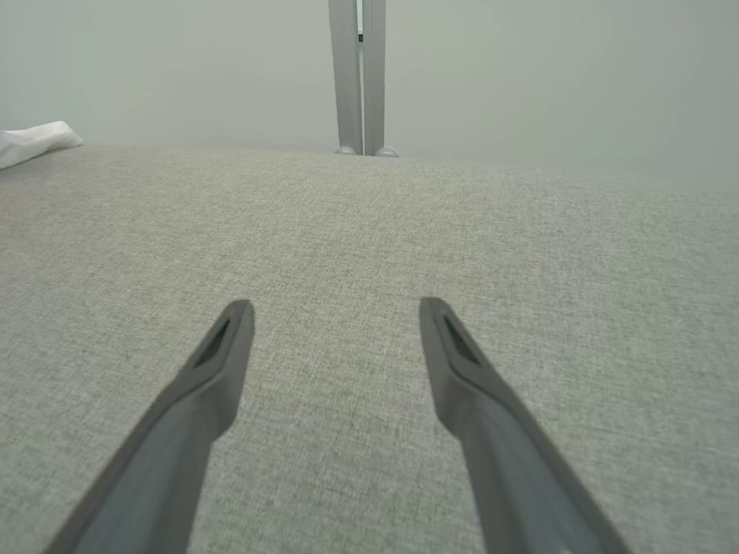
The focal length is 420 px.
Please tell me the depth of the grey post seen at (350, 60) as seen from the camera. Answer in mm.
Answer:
599 mm
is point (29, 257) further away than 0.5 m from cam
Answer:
no
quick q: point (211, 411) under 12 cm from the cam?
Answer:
yes
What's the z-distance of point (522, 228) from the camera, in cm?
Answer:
23.2 cm
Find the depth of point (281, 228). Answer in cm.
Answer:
23.3 cm
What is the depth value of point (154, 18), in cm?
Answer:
61.4 cm
